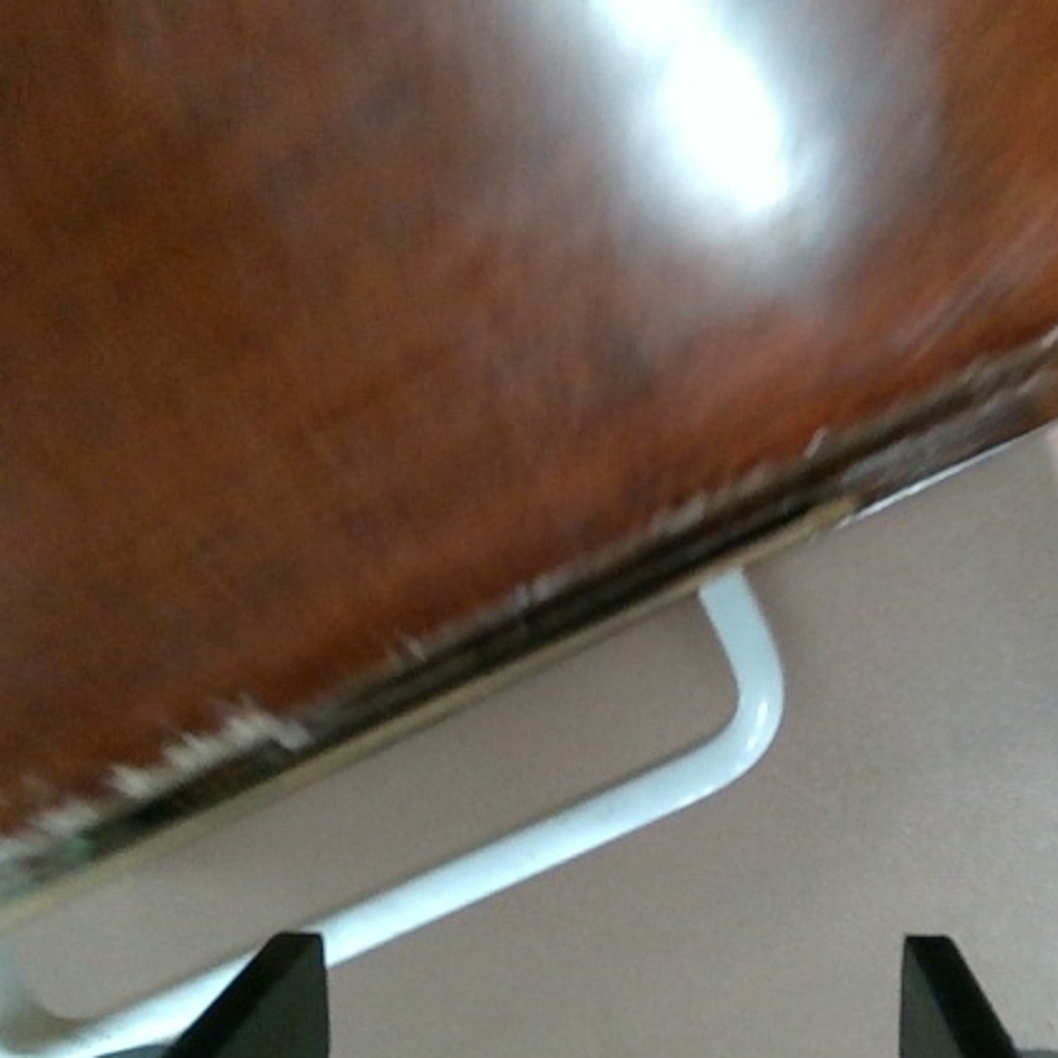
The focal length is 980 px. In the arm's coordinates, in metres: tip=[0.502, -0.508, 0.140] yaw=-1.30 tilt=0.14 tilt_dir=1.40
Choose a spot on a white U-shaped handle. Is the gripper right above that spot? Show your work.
White U-shaped handle: pixel (617, 821)
Where the gripper would land: (702, 799)
Gap right in the picture ≈ -0.028 m
Gap up in the picture ≈ -0.008 m
Picture right, in the arm's axes = (cos(yaw), sin(yaw)) = (cos(-1.30), sin(-1.30)) = (0.267, -0.964)
Picture up, in the arm's axes = (-sin(yaw), cos(yaw)) = (0.964, 0.267)
Move = gap right × picture right + gap up × picture up = -0.028 × (0.267, -0.964) + (-0.008) × (0.964, 0.267) = (-0.015, 0.025) m
Goal = tip + move = (0.502, -0.508) + (-0.015, 0.025) = (0.487, -0.483) m
Length of the move = √((-0.015)² + 0.025²) = 0.029 m
Lined up (within 0.02 m)? 0.029 ≥ 0.02, so no
